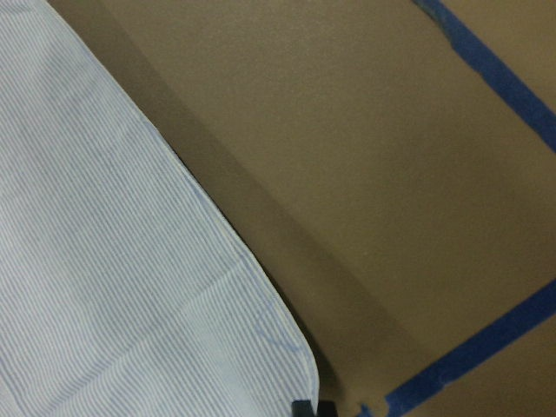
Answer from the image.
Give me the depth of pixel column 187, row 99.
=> 20.4 cm
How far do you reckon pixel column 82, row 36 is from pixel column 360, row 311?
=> 20.9 cm
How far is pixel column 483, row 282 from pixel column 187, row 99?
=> 16.1 cm
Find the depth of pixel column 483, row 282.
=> 16.2 cm
